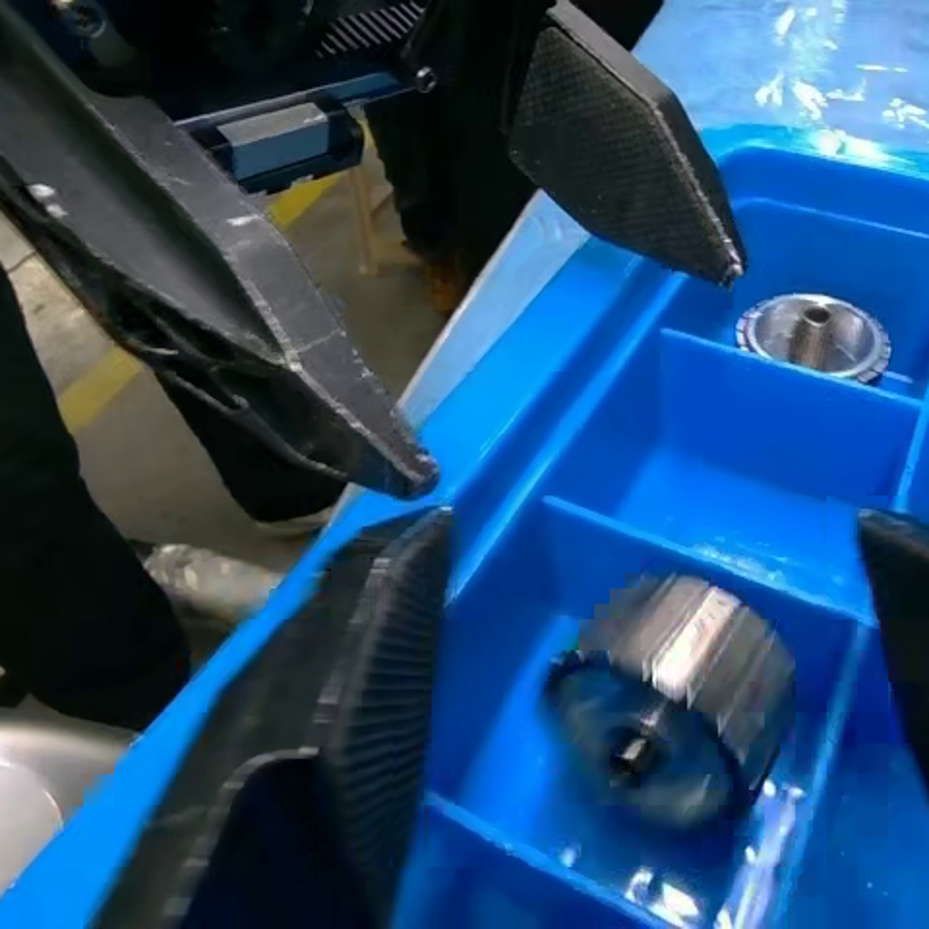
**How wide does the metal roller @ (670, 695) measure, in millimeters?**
Close to 35 millimeters.

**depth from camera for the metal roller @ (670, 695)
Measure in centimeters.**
Roughly 10.9 centimeters from the viewpoint.

